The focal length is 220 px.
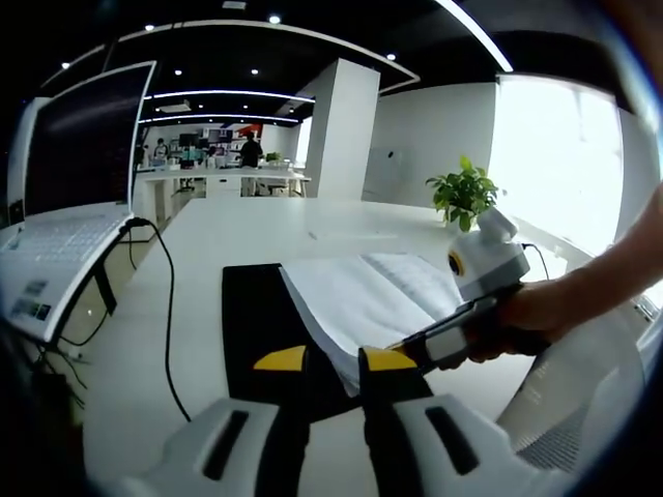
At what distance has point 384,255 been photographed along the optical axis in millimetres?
531

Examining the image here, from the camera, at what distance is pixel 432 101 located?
2.595 meters

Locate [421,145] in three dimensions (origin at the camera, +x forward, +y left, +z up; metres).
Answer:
(2.899, -1.336, 1.573)

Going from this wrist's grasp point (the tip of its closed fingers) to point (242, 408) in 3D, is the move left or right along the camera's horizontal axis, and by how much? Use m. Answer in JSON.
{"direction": "left", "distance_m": 0.033}

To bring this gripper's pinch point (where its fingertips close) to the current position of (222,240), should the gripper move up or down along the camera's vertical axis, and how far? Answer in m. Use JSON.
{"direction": "up", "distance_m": 0.077}

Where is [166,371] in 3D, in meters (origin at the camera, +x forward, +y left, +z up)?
(0.160, 0.188, -0.139)

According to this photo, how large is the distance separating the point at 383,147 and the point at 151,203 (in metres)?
3.740

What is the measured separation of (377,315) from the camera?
316mm

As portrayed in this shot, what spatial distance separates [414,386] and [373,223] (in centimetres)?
82.2

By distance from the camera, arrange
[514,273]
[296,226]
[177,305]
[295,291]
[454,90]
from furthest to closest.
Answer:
1. [454,90]
2. [296,226]
3. [295,291]
4. [177,305]
5. [514,273]

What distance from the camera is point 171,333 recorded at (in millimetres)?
212

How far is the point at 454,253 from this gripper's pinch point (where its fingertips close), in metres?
0.139

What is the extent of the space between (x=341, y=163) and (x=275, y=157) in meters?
2.646

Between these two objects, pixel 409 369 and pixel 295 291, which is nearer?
pixel 409 369

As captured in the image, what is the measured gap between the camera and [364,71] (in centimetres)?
241.1

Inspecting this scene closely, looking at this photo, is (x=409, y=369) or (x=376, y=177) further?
(x=376, y=177)

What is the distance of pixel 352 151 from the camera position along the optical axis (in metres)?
2.903

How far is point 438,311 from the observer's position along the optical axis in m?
0.330

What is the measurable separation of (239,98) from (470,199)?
6.414m

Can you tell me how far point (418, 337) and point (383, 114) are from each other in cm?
439.5

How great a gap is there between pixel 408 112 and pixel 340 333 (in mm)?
3892

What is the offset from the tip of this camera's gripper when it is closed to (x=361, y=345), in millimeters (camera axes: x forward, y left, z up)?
(141, -31, -65)

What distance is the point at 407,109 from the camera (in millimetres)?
3060

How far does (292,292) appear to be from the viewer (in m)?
0.352

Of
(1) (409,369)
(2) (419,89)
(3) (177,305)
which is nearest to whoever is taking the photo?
(1) (409,369)

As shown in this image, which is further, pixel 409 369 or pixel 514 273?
pixel 514 273

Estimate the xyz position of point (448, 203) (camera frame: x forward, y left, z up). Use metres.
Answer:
(0.896, -0.526, 0.205)
